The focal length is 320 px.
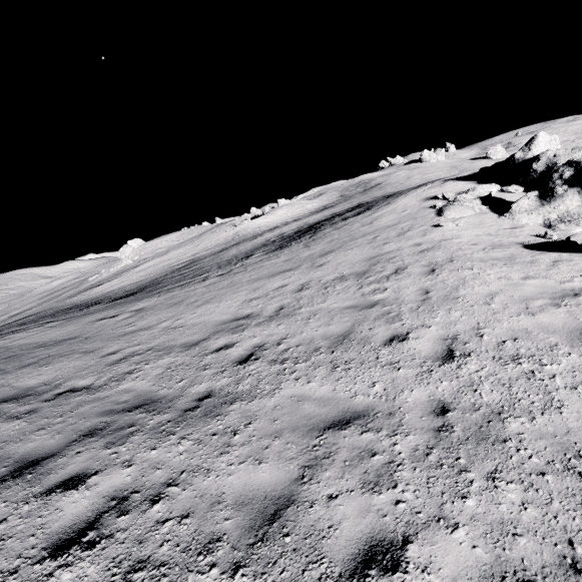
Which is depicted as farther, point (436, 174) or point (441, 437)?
point (436, 174)

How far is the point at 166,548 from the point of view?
130 inches

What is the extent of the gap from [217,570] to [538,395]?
4.56 meters

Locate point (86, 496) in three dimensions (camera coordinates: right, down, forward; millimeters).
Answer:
(-2646, 2653, 4144)

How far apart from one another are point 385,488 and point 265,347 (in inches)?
175

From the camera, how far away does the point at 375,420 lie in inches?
183

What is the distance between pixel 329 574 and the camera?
2.83 meters

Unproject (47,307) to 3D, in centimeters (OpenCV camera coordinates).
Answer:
(-3245, 212, 4243)

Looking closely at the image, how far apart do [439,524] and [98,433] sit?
5.38 metres

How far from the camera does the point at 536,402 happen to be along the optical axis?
14.5 feet

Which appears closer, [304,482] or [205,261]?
[304,482]

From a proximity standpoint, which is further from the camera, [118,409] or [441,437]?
[118,409]

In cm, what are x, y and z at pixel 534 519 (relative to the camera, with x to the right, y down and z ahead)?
(224, 211, 299)

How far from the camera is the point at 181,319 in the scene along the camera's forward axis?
1139 cm

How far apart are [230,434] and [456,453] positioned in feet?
10.1

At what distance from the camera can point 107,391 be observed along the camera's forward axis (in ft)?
24.0

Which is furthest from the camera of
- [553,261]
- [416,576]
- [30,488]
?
[553,261]

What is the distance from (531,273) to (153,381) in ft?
31.2

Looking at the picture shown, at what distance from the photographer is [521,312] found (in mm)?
6473

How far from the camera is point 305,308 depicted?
9368mm

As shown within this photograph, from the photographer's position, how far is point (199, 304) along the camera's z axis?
12677 mm

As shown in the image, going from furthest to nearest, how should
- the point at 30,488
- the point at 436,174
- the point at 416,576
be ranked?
1. the point at 436,174
2. the point at 30,488
3. the point at 416,576

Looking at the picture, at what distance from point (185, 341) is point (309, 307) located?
367 centimetres
